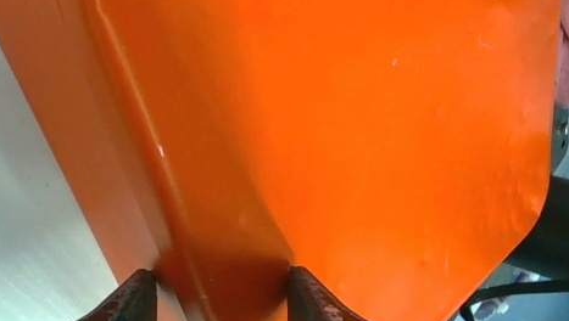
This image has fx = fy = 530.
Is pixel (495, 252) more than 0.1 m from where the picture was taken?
yep
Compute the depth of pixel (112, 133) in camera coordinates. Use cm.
Around 10.7 cm.
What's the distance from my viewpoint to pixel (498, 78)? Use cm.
It's about 19.2 cm away.
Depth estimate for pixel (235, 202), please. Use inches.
Roughly 4.8 in.
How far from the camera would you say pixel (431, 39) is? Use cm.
Roughly 16.2 cm.
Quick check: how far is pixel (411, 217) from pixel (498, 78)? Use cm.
About 6.0 cm apart.
